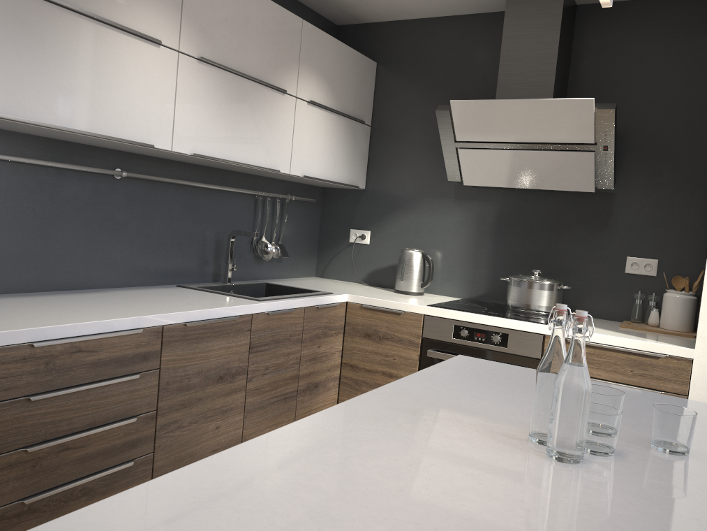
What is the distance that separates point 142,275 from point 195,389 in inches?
29.1

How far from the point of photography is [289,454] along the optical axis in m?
1.01

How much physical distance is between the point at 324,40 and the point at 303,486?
292cm

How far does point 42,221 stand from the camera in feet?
7.89

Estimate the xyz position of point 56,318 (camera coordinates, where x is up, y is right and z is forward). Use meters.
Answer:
(-0.17, -0.93, 1.93)

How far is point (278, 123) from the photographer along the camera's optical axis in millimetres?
3099

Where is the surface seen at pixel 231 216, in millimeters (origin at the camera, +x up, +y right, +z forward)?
(266, -661, 3349)

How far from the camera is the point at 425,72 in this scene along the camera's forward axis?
3737 mm

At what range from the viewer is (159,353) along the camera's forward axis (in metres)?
2.20

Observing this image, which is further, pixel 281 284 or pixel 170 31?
pixel 281 284

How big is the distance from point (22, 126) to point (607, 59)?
2.76 metres

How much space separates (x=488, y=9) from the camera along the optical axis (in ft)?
11.5

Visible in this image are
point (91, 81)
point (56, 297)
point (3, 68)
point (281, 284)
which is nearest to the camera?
point (3, 68)

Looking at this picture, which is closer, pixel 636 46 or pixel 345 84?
pixel 636 46

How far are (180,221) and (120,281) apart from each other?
438 mm

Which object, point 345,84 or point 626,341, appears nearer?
point 626,341

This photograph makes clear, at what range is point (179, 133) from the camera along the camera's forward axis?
2.54 meters

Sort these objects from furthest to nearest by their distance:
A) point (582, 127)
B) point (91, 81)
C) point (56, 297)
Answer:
point (582, 127) → point (56, 297) → point (91, 81)

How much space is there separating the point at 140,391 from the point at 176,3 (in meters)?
1.50

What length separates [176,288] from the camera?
2.90 meters

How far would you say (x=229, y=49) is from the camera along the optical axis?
8.96 feet

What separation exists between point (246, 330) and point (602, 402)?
5.72 ft

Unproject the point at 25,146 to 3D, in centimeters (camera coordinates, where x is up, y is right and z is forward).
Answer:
(44, -122, 231)
